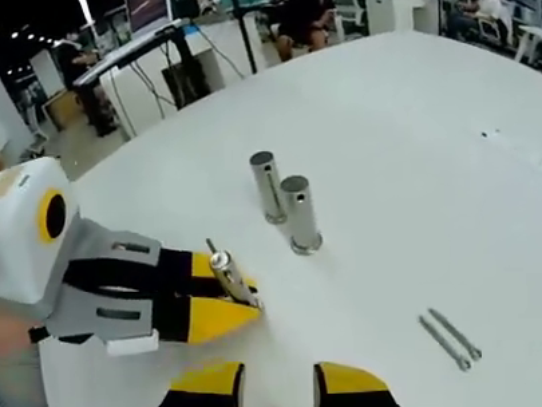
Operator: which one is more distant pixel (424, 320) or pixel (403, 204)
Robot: pixel (403, 204)
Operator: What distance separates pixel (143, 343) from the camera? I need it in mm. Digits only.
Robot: 129
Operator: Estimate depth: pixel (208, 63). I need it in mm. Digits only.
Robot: 1954
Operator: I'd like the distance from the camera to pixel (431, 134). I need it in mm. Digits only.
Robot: 312
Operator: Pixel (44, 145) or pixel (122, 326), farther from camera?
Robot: pixel (44, 145)
